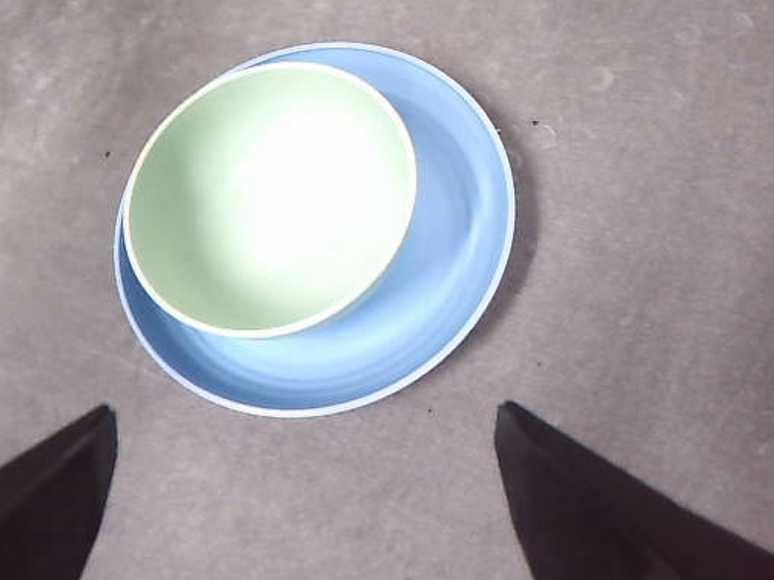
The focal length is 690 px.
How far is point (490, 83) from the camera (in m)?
0.374
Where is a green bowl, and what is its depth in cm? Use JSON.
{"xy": [269, 201], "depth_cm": 37.4}
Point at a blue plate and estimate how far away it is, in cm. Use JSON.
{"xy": [361, 355], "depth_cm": 32.6}
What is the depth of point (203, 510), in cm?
32.2
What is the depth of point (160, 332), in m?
0.343
